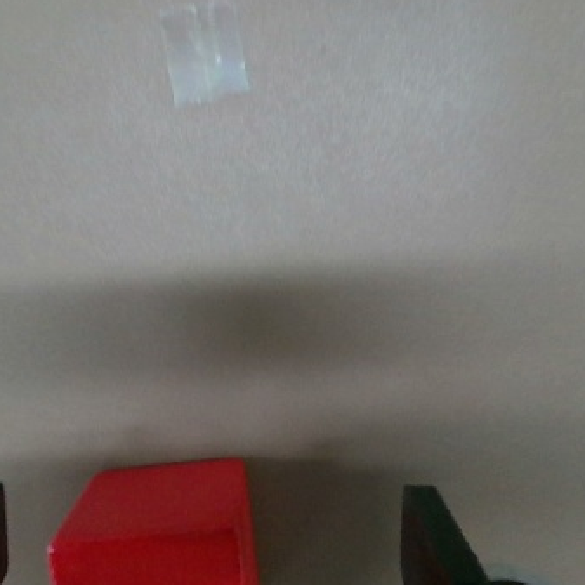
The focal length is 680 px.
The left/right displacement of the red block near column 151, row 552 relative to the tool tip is 1.4 centimeters to the left.
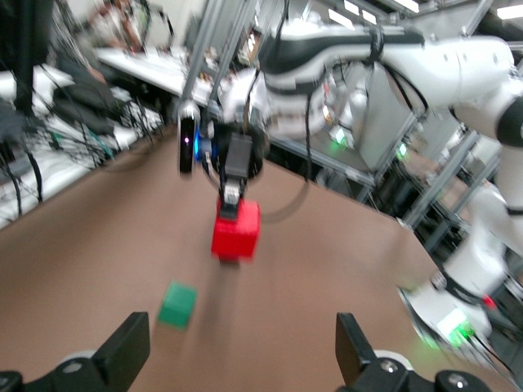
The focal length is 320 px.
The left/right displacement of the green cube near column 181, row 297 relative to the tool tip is 13.1 centimeters to the left.
